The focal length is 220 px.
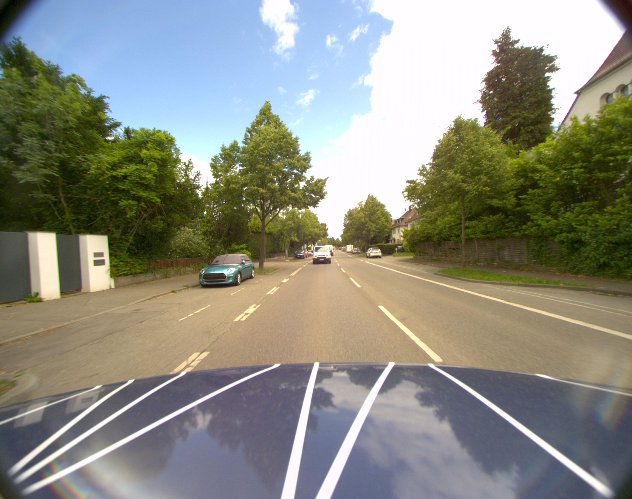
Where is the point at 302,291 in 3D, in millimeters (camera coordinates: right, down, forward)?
(-594, 1590, 8872)

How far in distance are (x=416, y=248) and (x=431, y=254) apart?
11.9 ft

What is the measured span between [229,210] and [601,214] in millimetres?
19322

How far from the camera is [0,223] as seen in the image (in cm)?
842

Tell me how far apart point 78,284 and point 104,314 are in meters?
3.33

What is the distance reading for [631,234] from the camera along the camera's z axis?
273 inches

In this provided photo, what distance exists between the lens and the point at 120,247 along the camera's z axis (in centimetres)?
950

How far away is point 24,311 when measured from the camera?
20.3ft

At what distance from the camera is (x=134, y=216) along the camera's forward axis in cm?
937

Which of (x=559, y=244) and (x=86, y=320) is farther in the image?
(x=559, y=244)

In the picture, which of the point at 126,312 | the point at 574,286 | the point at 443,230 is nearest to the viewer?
the point at 126,312

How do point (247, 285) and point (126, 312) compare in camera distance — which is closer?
point (126, 312)

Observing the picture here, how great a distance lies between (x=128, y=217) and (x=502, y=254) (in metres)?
18.8

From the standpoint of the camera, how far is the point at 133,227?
969 centimetres

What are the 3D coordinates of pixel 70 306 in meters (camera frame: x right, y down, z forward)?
(-7.52, 1.65, 6.77)

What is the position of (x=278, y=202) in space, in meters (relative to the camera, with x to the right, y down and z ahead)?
(-2.57, -3.28, 14.64)

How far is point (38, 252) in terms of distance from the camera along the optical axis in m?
6.72

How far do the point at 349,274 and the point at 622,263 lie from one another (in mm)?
10611

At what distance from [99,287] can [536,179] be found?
733 inches

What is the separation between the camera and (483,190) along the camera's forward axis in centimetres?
967

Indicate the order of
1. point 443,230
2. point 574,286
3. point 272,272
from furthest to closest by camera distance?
point 443,230 → point 272,272 → point 574,286

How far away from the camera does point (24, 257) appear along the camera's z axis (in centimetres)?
657
